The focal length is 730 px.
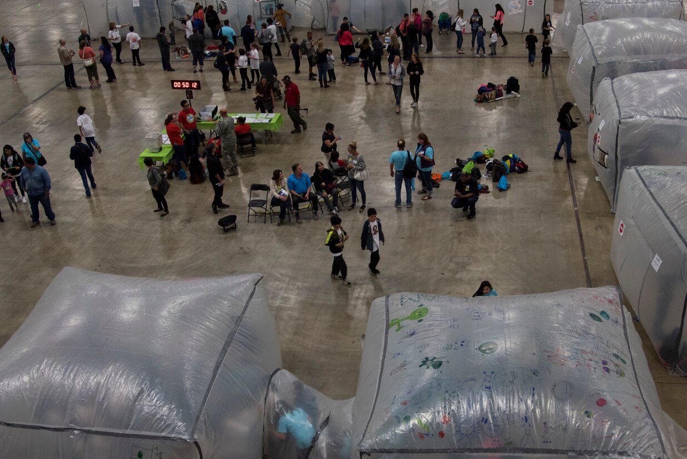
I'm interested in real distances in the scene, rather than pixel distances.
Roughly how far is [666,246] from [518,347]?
10.5 ft

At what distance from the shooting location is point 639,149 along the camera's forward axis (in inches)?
444

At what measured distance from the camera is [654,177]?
31.0ft

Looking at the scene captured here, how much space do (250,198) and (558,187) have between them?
558 cm

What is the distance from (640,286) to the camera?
921 centimetres

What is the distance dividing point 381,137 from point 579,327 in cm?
925

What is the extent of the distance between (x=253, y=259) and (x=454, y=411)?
6254 mm

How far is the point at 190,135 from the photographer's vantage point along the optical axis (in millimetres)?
14400

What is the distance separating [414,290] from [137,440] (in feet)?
16.6

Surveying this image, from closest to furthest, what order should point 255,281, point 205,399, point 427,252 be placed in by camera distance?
point 205,399 < point 255,281 < point 427,252

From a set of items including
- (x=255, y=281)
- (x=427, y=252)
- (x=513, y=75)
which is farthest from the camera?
(x=513, y=75)

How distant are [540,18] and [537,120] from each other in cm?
675

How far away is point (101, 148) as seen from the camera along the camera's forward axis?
1608 centimetres

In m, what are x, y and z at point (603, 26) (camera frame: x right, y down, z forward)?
(5.42, -4.24, 14.95)

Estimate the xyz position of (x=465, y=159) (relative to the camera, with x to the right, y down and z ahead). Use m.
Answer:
(2.37, -1.35, 14.10)

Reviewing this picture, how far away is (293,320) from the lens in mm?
10213

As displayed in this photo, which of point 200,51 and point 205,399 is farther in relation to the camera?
point 200,51

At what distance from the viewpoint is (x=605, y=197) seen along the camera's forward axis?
12628 millimetres

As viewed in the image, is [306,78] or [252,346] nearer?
[252,346]

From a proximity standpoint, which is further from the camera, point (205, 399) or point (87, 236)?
point (87, 236)

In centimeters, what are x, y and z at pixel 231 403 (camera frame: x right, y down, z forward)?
(-105, 164, 702)

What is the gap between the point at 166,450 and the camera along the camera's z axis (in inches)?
252

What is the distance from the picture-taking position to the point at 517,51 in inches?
796
